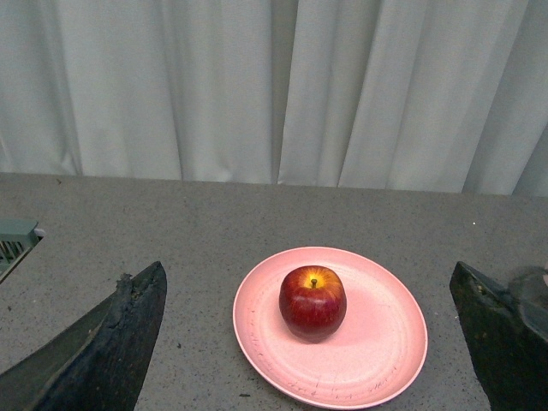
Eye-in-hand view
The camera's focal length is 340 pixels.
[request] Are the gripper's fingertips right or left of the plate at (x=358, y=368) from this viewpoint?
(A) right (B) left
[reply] B
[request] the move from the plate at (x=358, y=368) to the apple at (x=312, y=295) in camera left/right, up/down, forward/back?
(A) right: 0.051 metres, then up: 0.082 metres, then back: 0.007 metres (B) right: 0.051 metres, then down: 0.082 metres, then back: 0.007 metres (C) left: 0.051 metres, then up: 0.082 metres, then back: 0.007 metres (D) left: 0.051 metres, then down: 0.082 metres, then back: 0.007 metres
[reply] C
